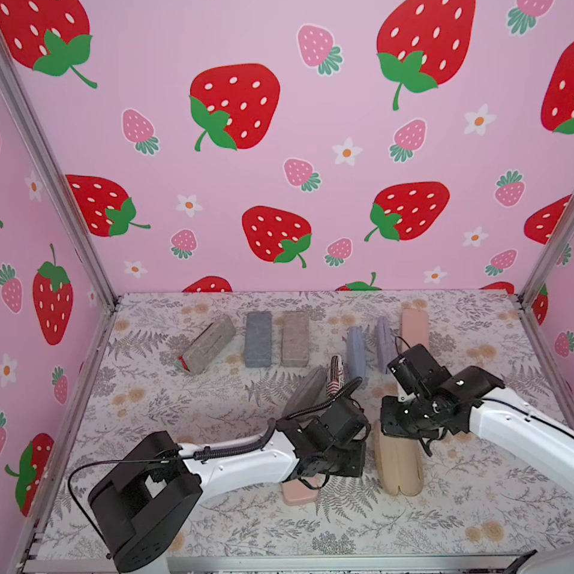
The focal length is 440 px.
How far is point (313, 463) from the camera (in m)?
0.635
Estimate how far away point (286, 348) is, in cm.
109.1
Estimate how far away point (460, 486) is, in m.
0.897
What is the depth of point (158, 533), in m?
0.453
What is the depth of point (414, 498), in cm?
87.6
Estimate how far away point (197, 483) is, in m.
0.467
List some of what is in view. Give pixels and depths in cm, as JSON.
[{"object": "grey case mint interior", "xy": [294, 340], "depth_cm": 110.5}]
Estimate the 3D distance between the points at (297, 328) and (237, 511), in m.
0.471
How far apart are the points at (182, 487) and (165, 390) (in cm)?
61.7
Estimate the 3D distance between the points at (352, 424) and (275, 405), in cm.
36.4
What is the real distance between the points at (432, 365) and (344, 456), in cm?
22.3
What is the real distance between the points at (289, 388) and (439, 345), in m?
0.408
